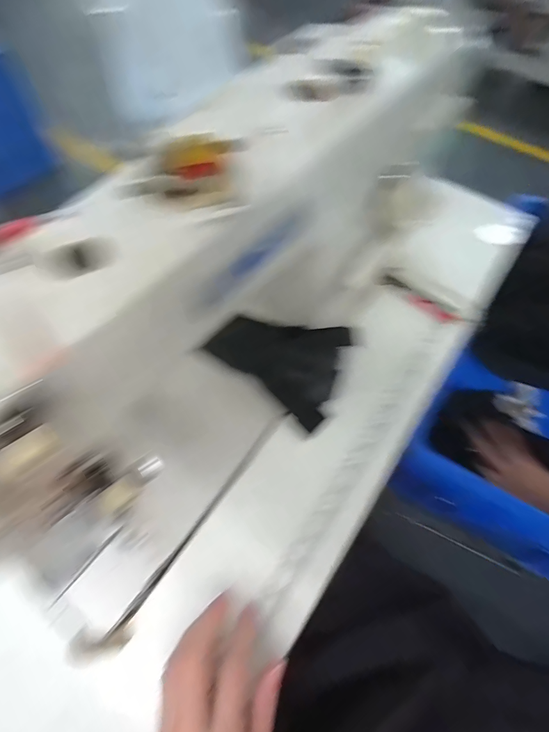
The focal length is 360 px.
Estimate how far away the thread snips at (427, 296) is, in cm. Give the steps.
Edges: (380, 276), (474, 322)
Physical size ≈ 12.4 cm
Size in the image = √((474 - 380)² + (322 - 276)²) = 105 px
Distance = focal length × physical size / size in the image = 360 × 12.4 / 105 = 42.5 cm
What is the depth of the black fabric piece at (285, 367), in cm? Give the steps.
Edges: (212, 336), (323, 421)
Physical size ≈ 15.3 cm
Size in the image = √((323 - 212)² + (421 - 336)²) = 140 px
Distance = focal length × physical size / size in the image = 360 × 15.3 / 140 = 39.3 cm
